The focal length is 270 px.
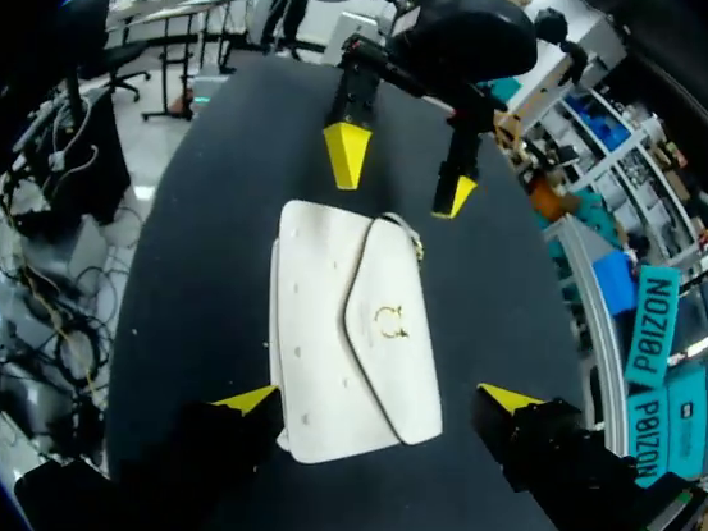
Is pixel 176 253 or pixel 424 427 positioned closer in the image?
pixel 424 427

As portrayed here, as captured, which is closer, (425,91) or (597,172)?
(425,91)

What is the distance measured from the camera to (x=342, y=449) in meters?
0.147

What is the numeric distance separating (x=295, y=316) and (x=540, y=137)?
380.5 cm

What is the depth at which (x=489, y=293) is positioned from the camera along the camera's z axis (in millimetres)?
344

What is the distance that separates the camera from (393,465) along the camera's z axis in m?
0.197

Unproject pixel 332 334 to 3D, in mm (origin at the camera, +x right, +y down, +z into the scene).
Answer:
(-16, 48, 184)

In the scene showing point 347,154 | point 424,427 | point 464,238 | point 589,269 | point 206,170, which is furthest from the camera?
point 589,269

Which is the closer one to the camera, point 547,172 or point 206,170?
point 206,170

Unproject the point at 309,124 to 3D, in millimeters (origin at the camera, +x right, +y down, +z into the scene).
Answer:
(-73, -219, 379)

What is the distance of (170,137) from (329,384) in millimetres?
1699

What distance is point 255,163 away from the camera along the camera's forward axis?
0.306m

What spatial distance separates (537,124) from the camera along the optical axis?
2.564 m

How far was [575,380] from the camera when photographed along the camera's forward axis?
1.113 ft

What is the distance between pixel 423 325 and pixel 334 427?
113 mm

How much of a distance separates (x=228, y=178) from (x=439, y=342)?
304 mm

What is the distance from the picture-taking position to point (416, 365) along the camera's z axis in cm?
19.6

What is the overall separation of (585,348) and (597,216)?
123.8cm

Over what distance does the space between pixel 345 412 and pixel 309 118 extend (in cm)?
40.8

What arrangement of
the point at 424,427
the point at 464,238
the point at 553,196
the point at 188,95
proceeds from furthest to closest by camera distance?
1. the point at 553,196
2. the point at 188,95
3. the point at 464,238
4. the point at 424,427

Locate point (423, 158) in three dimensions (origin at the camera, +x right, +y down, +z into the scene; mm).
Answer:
(117, -192, 442)

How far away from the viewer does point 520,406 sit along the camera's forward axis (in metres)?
0.073

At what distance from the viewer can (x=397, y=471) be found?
194 mm
